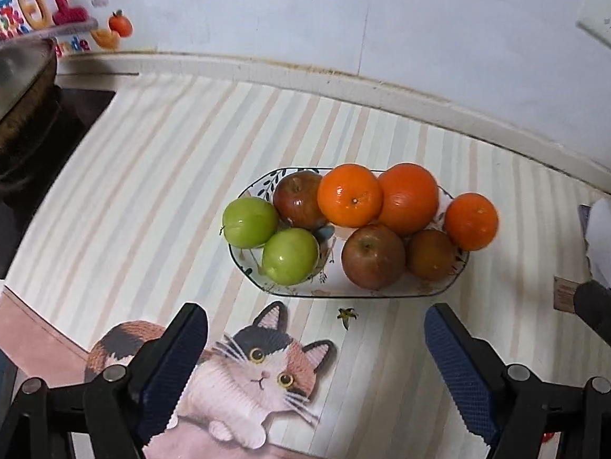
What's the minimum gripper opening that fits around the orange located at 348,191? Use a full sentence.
A grasp on the orange located at 348,191 requires a jaw opening of about 62 millimeters.
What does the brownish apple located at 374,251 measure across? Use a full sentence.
For the brownish apple located at 374,251, the width is 63 millimeters.
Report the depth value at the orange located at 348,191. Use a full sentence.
The orange located at 348,191 is at a depth of 293 millimeters.
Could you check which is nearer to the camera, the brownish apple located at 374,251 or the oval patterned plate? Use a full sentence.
Between the oval patterned plate and the brownish apple located at 374,251, the nearer to the camera turns out to be the brownish apple.
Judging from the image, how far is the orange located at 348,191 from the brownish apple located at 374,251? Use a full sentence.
Taking depth into account, the orange located at 348,191 and the brownish apple located at 374,251 are 60 millimeters apart.
